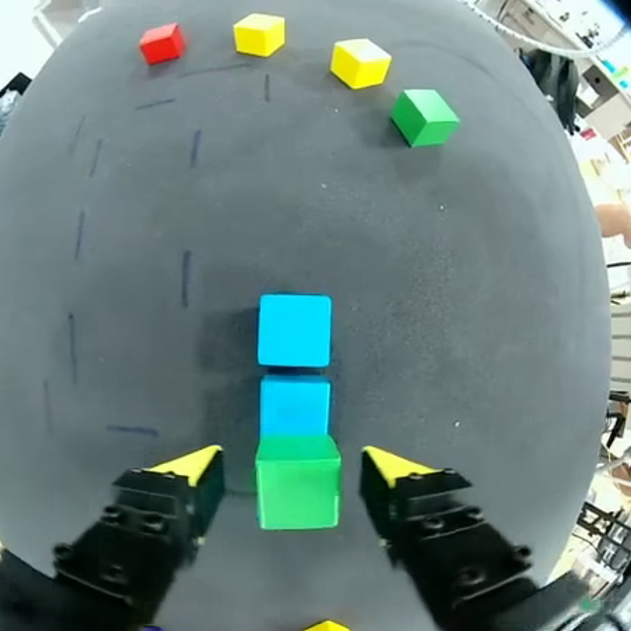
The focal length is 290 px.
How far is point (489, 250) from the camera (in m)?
0.154
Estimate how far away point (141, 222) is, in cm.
15.1
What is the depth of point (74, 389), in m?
0.150
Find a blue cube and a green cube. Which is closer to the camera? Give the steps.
Blue cube: at (294, 321), depth ≈ 12.3 cm
Green cube: at (297, 467), depth ≈ 9.5 cm
Depths: 9.5 < 12.3
Closer: green cube
